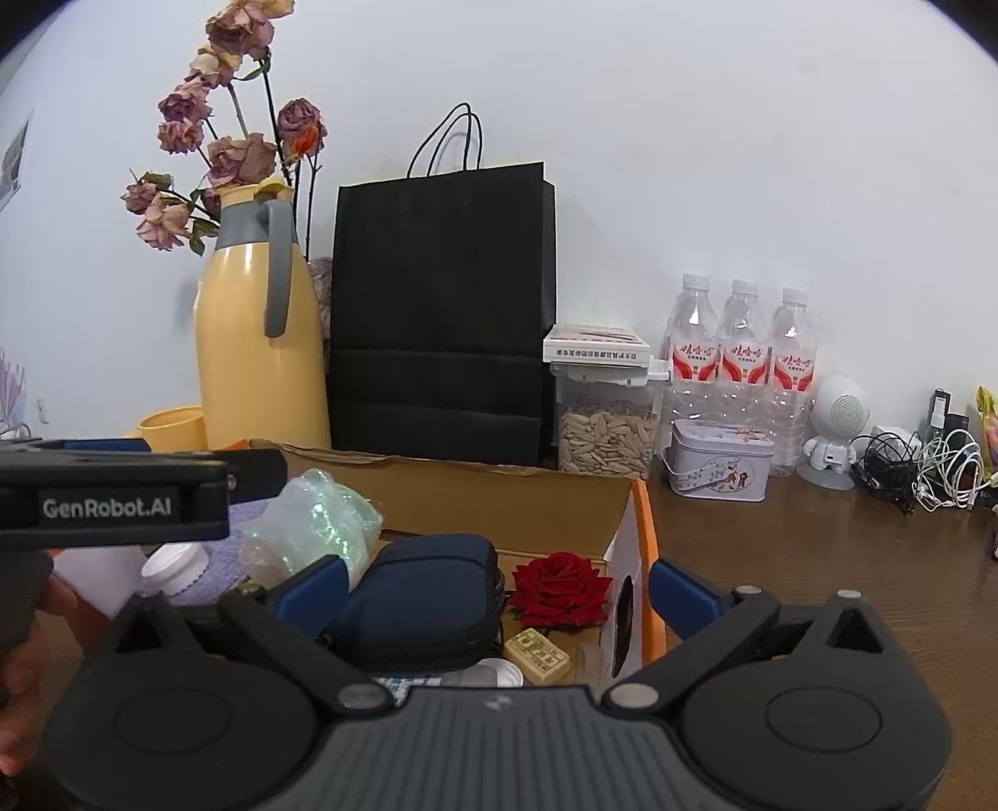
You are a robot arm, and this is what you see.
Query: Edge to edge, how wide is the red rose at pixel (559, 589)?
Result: Close to 5.2 centimeters.
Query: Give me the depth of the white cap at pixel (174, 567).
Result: Roughly 18.5 centimeters from the viewpoint.
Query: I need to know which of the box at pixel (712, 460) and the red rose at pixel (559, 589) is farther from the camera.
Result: The box, it's more distant.
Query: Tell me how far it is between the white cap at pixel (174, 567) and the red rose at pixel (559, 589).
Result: 20.7 centimeters
